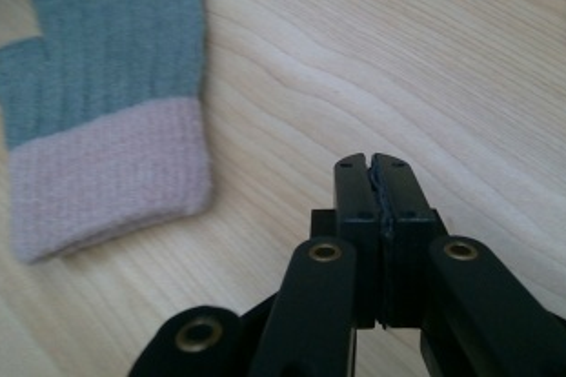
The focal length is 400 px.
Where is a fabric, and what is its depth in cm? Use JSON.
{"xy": [97, 81], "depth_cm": 18.7}
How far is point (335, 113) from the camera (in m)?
0.18
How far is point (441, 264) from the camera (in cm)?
6.7
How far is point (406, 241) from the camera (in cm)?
7.6
